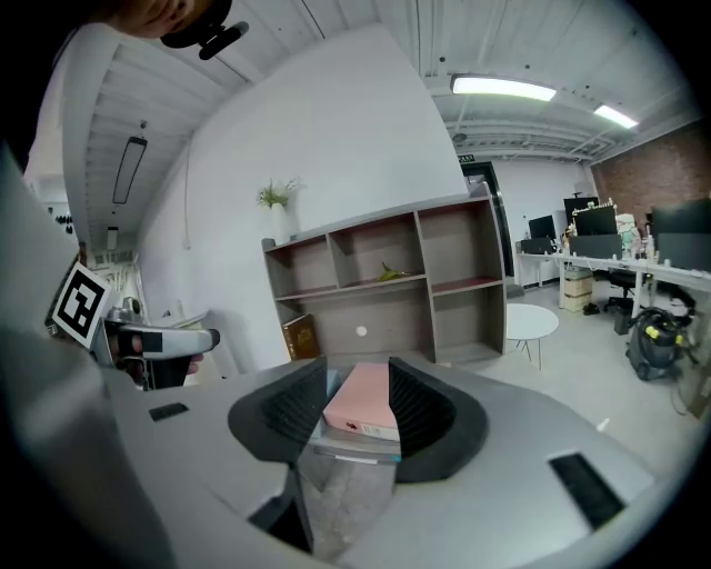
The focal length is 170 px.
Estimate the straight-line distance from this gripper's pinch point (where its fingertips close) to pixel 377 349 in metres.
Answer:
0.682

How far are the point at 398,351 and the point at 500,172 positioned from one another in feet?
13.111

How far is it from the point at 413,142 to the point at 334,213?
458 mm

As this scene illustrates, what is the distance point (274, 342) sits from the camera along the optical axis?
896 mm

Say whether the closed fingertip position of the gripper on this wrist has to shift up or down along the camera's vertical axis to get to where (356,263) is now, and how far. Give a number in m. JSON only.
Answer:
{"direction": "up", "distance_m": 0.114}

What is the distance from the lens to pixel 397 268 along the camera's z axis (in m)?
0.656

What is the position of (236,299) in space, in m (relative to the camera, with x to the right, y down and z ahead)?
(-0.815, 0.137, 0.935)

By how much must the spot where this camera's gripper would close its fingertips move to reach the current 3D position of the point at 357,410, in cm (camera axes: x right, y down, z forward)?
(-0.3, 27.9, 24.8)

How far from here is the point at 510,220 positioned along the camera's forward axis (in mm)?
2548

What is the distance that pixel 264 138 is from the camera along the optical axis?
2.379ft

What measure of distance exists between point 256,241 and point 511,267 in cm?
403.5

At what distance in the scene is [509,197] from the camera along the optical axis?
2.473 meters

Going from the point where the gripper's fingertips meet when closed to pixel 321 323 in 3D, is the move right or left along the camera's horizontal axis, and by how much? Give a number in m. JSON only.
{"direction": "left", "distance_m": 0.184}

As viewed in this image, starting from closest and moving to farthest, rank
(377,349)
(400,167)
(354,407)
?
(354,407) → (400,167) → (377,349)

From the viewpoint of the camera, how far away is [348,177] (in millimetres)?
657

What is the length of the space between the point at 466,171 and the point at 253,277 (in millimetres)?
3921

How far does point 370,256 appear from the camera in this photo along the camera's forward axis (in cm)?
67.6

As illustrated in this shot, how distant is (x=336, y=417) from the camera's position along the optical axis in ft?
1.148

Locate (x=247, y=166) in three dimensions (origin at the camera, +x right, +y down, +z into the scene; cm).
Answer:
(-68.8, -67.8, 77.9)

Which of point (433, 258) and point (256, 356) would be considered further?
point (256, 356)

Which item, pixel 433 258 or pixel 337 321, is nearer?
pixel 433 258

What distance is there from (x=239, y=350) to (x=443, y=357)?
4.317ft

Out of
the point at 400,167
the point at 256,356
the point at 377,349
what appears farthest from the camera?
the point at 256,356

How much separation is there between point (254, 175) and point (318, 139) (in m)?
0.424

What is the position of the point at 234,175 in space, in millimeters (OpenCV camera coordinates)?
(-803, -659, 811)

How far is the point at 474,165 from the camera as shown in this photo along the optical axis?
2.614 m
